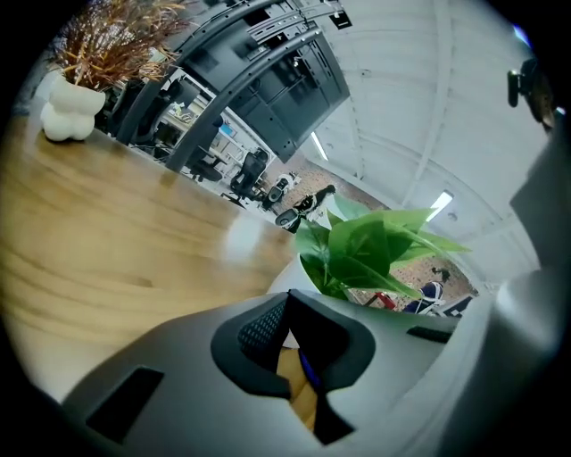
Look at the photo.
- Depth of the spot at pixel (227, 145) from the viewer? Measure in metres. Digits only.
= 2.62
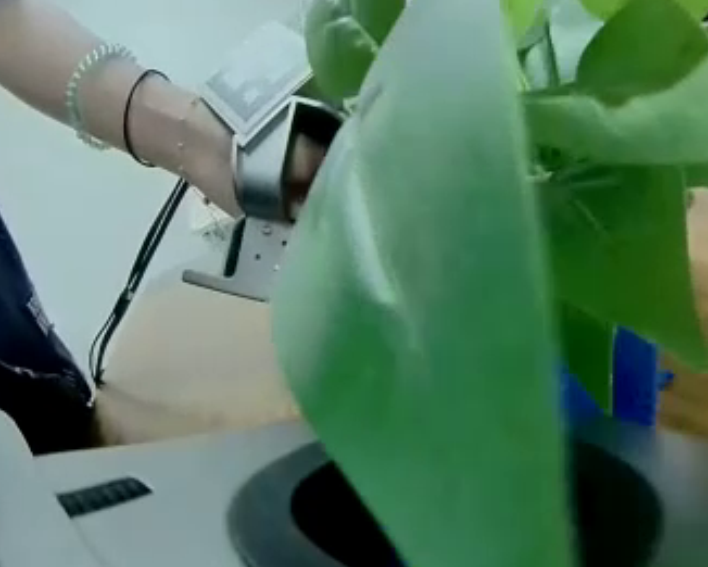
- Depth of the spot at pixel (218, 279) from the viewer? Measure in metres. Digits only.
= 0.19
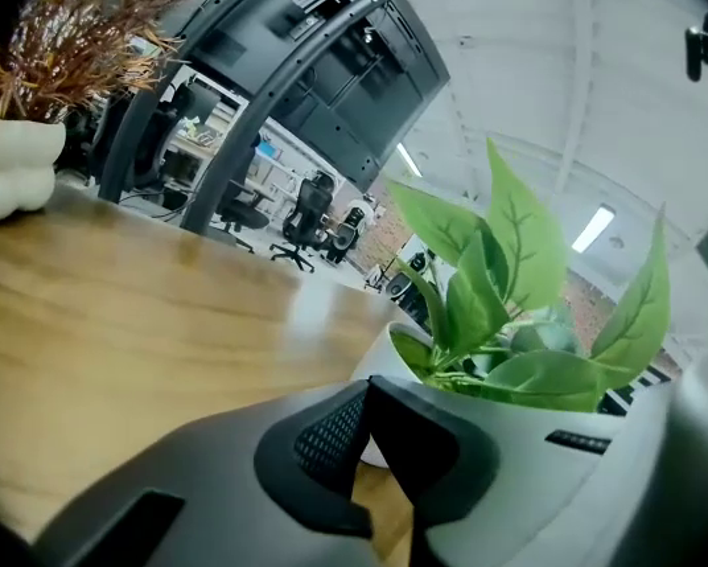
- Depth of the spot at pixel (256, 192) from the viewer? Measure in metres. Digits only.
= 1.79
